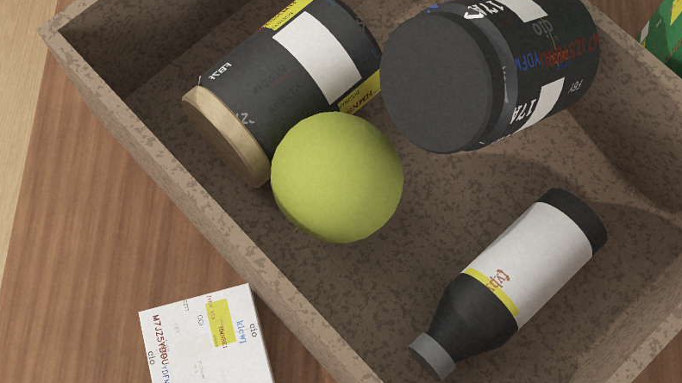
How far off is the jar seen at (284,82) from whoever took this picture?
~0.503 meters
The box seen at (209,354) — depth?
~0.506 meters
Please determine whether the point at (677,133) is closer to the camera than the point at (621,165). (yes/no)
Yes
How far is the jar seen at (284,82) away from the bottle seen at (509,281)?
~0.190 meters
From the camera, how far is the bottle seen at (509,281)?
~0.496 meters
